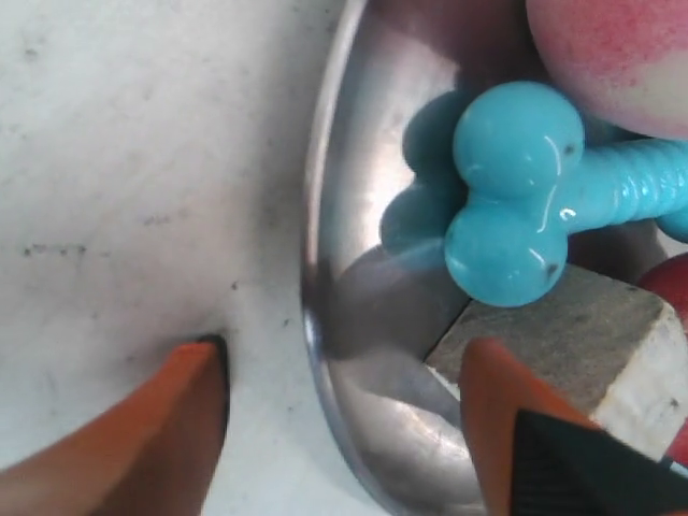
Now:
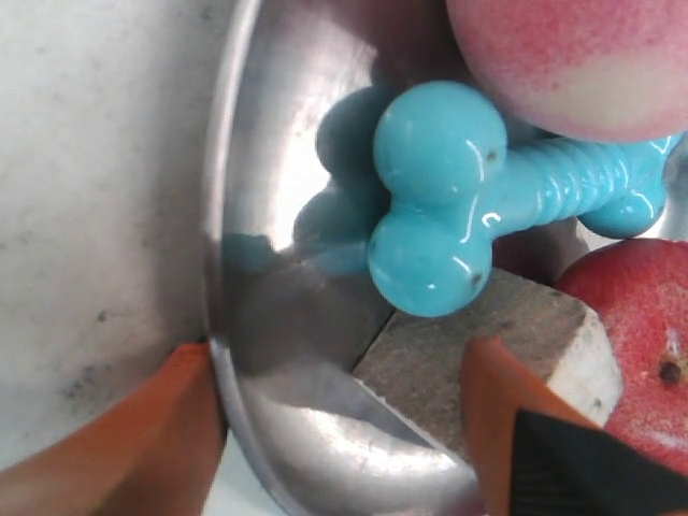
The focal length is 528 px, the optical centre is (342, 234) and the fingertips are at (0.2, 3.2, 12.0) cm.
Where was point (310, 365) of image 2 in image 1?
[386, 353]
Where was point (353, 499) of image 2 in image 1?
[426, 487]
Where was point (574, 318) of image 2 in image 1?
[650, 312]
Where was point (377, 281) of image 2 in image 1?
[453, 270]
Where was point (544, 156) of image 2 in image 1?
[622, 156]
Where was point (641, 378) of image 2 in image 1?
out of view
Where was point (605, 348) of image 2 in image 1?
[681, 345]
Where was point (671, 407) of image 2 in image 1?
out of view
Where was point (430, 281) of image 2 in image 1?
[504, 271]
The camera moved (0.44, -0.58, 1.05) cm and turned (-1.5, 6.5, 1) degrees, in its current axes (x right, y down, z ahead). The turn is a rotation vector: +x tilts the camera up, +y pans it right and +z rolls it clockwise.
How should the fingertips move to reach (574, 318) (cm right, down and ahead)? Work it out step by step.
Same point in image 1: (650, 312)
Lens distortion: small
Without the rotation = (650, 312) rotated by (1.5, -6.5, -1) degrees = (575, 289)
Disparity in y = 289 - 318 = -29 px
Pixels from centre = 289 - 234 = 55 px
Depth = (focal length * move down - pixels from centre * move ahead) / disparity = (528 * (-0.58) - 55 * 1.05) / (-29) = (-306.24 - 57.75) / (-29) = -363.99 / (-29) = 12.6 cm
Right of the camera = (x - centre x) * depth / focal length = (574 - 342) * 12.6 / 528 = 5.5 cm
Down from the camera = (y - centre y) * depth / focal length = (318 - 234) * 12.6 / 528 = 2.0 cm
Offset = (right, down, depth) - fingertips = (5.5, 2.0, 12.6) - (0.2, 3.2, 12.0) = (5.3, -1.2, 0.6) cm
Between the fingers? no
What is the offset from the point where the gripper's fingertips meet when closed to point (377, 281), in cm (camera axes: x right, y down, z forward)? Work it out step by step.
Same point in image 1: (453, 270)
Lens distortion: small
Without the rotation = (453, 270) rotated by (1.5, -6.5, -1) degrees = (392, 254)
Disparity in y = 254 - 281 = -27 px
Pixels from centre = 254 - 234 = 20 px
Depth = (focal length * move down - pixels from centre * move ahead) / disparity = (528 * (-0.58) - 20 * 1.05) / (-27) = (-306.24 - 21) / (-27) = -327.24 / (-27) = 12.1 cm
Right of the camera = (x - centre x) * depth / focal length = (377 - 342) * 12.1 / 528 = 0.8 cm
Down from the camera = (y - centre y) * depth / focal length = (281 - 234) * 12.1 / 528 = 1.1 cm
Offset = (right, down, depth) - fingertips = (0.8, 1.1, 12.1) - (0.2, 3.2, 12.0) = (0.6, -2.1, 0.1) cm
Between the fingers? no
